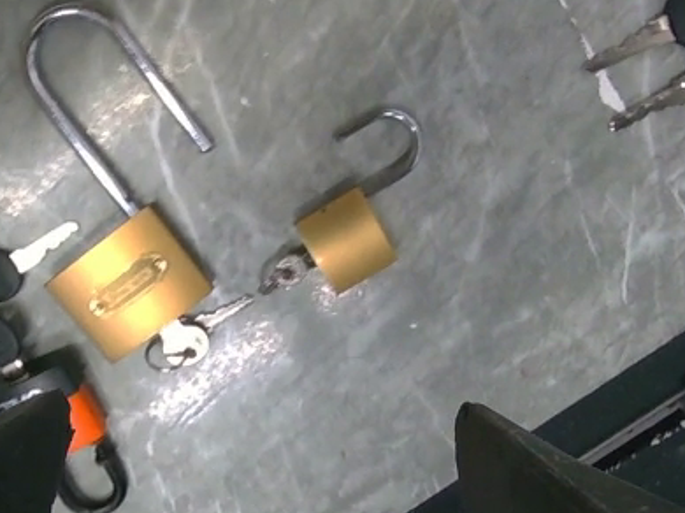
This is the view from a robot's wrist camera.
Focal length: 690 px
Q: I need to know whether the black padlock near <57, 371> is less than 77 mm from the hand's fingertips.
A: No.
